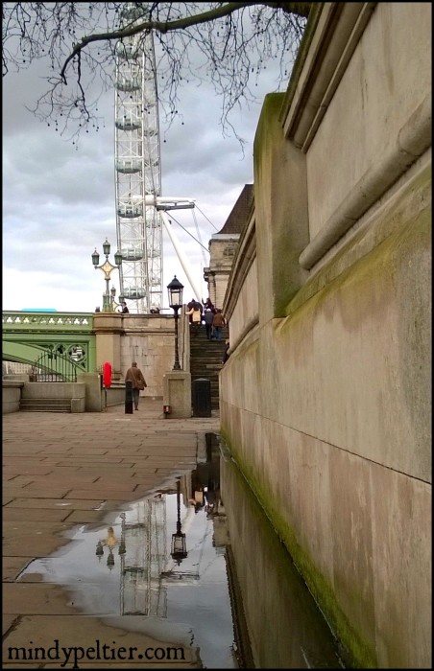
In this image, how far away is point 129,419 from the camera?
1584 cm

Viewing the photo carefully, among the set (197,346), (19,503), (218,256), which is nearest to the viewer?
(19,503)

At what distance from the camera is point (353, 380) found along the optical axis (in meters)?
2.18

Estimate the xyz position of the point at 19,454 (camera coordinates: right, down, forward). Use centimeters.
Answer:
(-250, 151, 804)

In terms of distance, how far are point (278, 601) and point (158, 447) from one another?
661 cm

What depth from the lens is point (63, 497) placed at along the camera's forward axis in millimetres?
5152

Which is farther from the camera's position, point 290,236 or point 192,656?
point 290,236

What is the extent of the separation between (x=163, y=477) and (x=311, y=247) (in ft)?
11.6

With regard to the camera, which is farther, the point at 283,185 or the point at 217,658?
the point at 283,185

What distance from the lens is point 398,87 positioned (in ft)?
6.75

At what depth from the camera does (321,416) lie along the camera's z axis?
2711mm

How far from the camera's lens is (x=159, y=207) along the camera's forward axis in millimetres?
67000

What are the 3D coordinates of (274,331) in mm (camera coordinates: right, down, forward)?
(356, -27, 3963)

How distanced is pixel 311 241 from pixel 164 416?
13017 mm

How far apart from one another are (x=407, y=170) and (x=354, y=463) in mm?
1000

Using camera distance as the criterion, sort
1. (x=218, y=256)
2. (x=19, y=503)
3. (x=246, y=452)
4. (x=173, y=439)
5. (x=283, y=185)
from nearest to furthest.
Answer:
(x=283, y=185) → (x=19, y=503) → (x=246, y=452) → (x=173, y=439) → (x=218, y=256)

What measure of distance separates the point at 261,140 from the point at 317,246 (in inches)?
52.7

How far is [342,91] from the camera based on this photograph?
2.87 m

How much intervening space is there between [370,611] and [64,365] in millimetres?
32034

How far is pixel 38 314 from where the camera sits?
108 feet

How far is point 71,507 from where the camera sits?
186 inches

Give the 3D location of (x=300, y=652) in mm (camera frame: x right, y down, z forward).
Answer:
(282, 1079, 2160)

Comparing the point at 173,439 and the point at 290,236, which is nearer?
the point at 290,236
